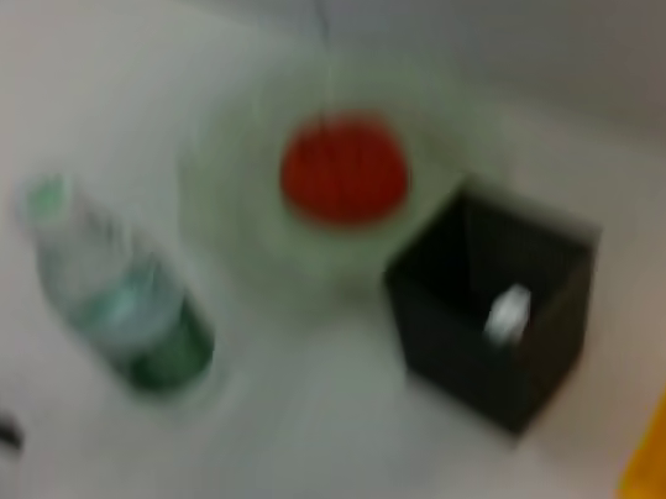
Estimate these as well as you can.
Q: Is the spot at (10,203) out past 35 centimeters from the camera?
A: Yes
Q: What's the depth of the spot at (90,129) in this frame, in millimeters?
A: 647
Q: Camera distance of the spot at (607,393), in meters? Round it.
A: 0.41
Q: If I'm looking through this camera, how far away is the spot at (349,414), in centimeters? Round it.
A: 43
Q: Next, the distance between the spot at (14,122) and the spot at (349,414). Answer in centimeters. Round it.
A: 44
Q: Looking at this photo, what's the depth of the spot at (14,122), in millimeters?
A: 673
